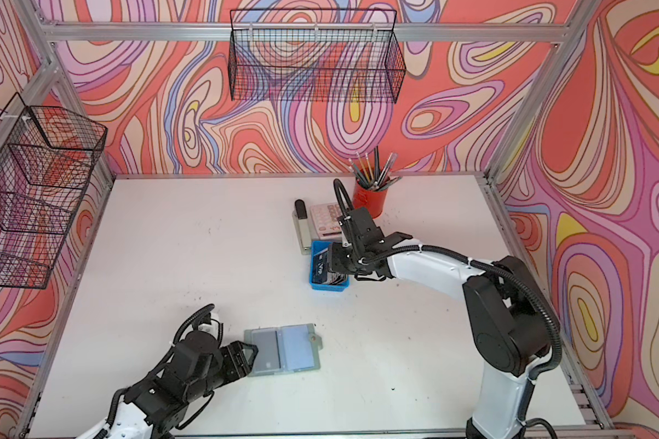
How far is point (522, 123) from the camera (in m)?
1.129
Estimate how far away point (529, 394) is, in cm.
56.4
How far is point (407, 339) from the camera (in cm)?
91.1
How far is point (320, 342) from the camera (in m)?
0.894
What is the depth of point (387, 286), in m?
1.001
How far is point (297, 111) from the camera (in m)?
1.123
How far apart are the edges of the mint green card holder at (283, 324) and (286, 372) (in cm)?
10.2
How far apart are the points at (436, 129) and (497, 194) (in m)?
0.308
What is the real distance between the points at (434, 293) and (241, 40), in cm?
75.7
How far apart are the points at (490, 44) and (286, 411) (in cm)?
97.3
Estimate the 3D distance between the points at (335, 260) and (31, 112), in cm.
71.3
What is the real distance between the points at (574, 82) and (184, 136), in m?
1.010
